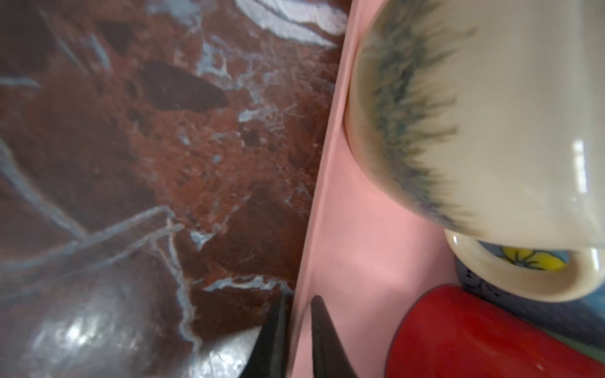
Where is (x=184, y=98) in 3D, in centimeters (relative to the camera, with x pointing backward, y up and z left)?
(-7.6, 3.0, 4.2)

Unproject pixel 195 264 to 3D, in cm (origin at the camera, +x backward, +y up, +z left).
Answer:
(-8.2, -2.8, 4.1)

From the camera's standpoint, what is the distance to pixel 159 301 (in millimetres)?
79

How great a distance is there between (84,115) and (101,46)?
0.069 feet

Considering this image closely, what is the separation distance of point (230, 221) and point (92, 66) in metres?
0.063

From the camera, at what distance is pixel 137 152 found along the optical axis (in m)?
0.072

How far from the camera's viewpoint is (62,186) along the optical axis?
6.5cm

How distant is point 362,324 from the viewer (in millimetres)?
117

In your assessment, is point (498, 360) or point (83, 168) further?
point (498, 360)

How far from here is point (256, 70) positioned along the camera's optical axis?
85mm

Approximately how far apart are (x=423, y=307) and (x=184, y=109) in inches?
6.13

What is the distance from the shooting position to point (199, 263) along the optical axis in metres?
0.083

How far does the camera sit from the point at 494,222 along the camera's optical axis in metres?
0.056

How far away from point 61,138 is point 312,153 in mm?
85

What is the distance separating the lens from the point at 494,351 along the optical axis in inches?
3.74

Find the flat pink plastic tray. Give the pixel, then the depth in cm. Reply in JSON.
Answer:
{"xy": [360, 261], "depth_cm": 11.3}

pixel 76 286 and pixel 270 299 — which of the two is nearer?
pixel 76 286

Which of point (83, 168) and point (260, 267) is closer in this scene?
point (83, 168)
